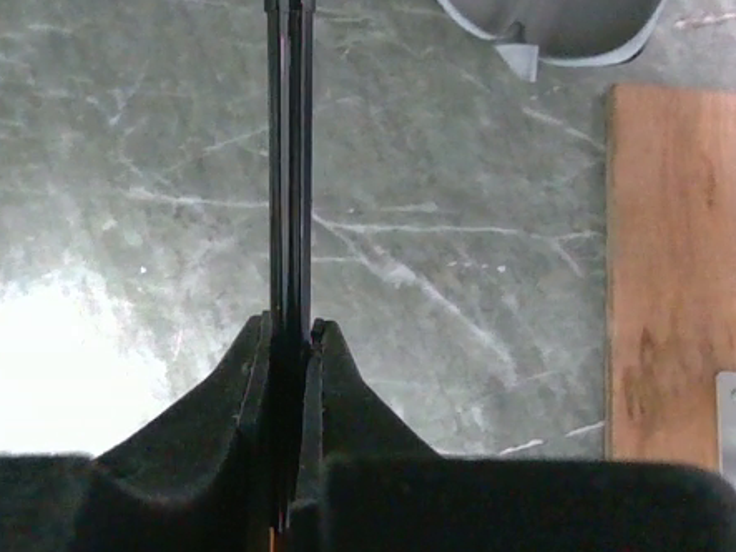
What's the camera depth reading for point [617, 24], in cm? 42.4 centimetres
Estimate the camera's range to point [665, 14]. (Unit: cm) 47.1 centimetres
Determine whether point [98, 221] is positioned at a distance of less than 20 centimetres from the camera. No
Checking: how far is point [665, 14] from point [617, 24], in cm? 7.1 centimetres
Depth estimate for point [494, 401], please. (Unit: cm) 42.1 centimetres
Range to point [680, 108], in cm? 44.9 centimetres
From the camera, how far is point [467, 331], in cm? 42.6 centimetres
